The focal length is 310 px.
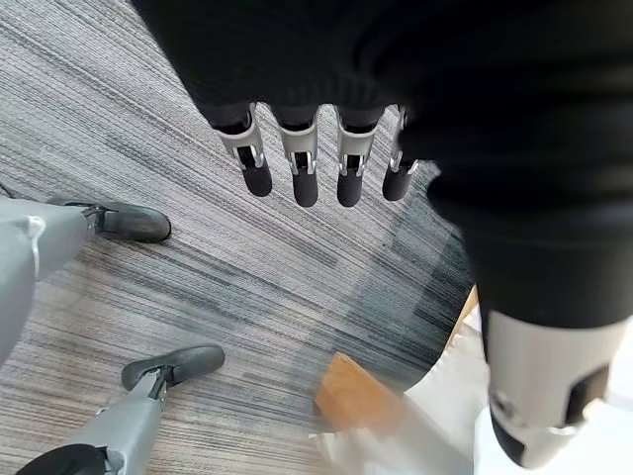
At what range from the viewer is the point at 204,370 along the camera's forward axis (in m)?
0.63

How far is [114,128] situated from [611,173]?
663 millimetres

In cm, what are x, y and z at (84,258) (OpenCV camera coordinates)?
(-41.6, 0.6, 53.9)

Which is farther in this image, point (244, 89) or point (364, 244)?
point (364, 244)

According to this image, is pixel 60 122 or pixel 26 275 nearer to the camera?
pixel 26 275

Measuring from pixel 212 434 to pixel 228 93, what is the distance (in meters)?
0.77

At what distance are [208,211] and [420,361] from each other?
723 millimetres

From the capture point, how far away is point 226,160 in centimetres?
61.8

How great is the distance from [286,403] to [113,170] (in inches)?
23.97

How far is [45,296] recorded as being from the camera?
52.4 centimetres

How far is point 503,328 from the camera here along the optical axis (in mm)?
65

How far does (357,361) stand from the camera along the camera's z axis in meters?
0.82

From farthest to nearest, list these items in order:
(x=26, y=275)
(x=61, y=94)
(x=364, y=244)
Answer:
(x=364, y=244)
(x=61, y=94)
(x=26, y=275)

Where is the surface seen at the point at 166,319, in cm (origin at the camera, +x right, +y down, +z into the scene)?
(-30.8, 12.5, 60.7)

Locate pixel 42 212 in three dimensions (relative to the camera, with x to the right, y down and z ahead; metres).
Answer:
(-0.274, -0.042, 0.300)

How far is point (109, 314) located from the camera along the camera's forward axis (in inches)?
22.28

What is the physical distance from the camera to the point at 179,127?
0.57 metres

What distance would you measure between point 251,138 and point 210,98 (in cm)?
4.8

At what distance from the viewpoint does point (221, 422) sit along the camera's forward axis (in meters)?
0.68

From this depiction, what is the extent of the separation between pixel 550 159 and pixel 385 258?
2.561ft

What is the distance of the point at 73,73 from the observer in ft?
1.63

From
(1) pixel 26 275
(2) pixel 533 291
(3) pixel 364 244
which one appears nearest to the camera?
(2) pixel 533 291

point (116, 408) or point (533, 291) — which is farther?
point (116, 408)
